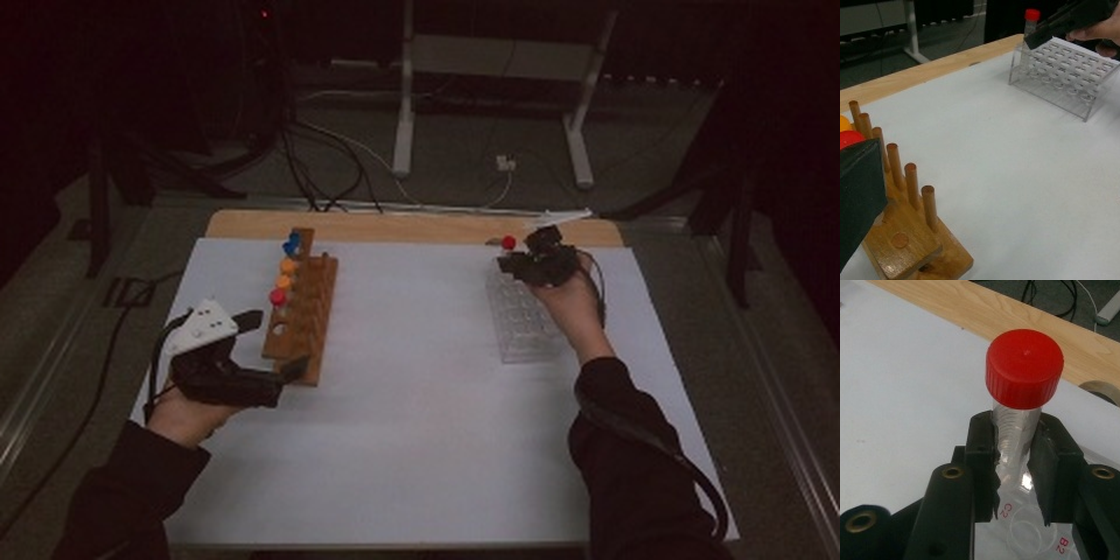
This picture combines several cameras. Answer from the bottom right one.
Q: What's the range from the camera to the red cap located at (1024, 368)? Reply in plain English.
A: The red cap located at (1024, 368) sits 5.4 cm from the camera.
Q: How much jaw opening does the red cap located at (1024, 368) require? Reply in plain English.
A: Measured across, the red cap located at (1024, 368) comes to 1.6 cm.
